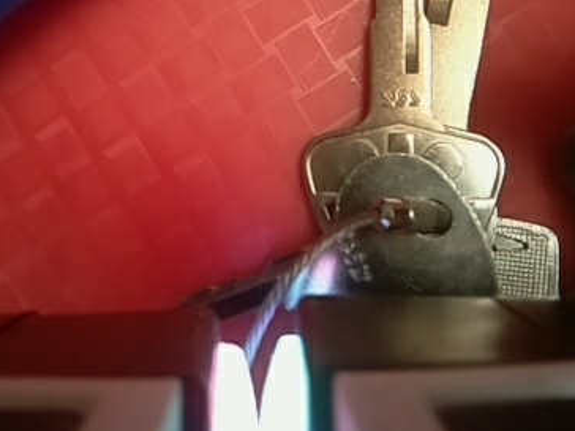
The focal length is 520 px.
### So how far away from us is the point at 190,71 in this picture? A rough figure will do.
roughly 79 millimeters

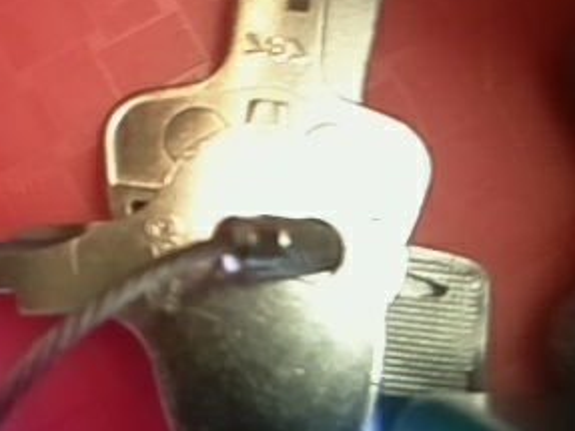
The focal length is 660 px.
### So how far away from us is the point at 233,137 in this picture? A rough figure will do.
roughly 61 millimeters

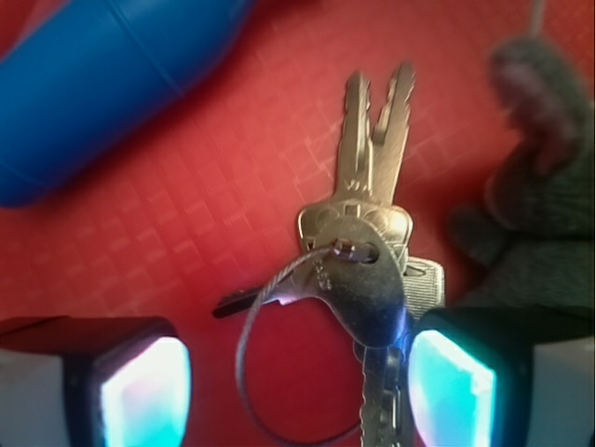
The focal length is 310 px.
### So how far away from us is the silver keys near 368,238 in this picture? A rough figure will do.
roughly 79 millimeters

